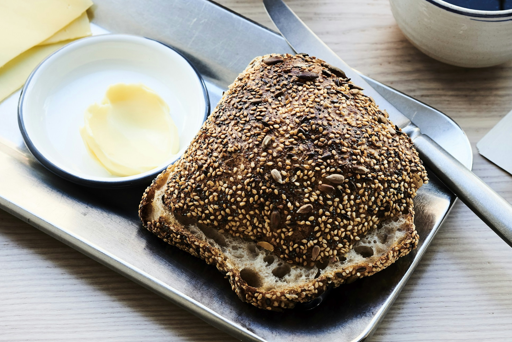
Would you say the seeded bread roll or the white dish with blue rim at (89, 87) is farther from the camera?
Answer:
The white dish with blue rim
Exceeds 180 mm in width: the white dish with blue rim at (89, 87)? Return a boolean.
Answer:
False
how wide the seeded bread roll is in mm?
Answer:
Around 117 mm
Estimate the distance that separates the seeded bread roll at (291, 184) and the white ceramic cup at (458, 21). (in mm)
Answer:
Around 112 mm
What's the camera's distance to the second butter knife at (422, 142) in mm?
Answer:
Around 465 mm
